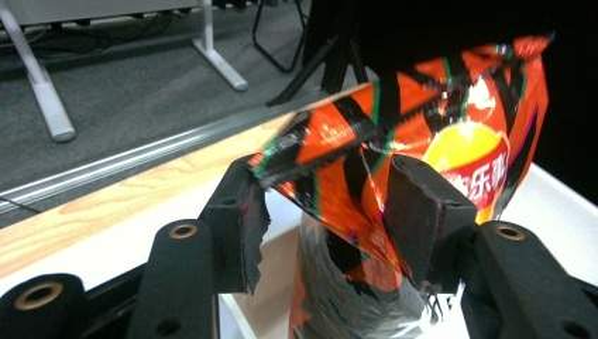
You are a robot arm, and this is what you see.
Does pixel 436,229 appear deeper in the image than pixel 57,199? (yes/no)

No

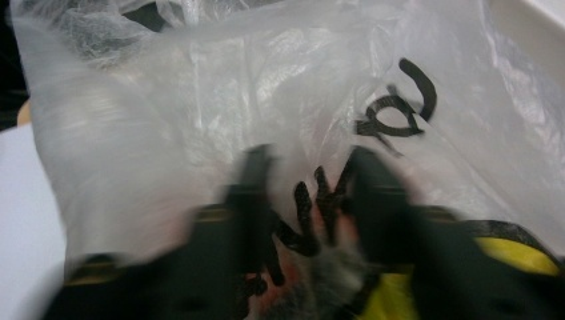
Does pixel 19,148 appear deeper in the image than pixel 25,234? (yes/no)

Yes

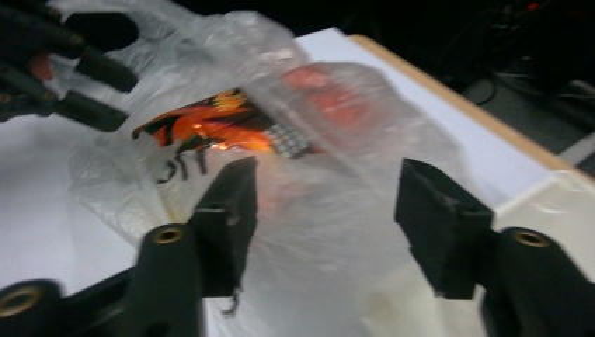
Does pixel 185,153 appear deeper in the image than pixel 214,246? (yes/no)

Yes

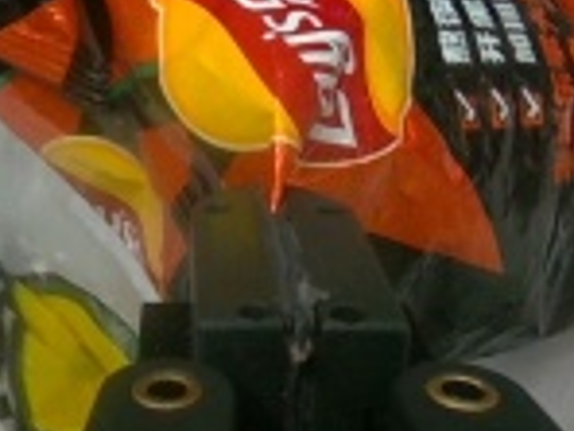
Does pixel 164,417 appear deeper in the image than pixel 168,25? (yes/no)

No

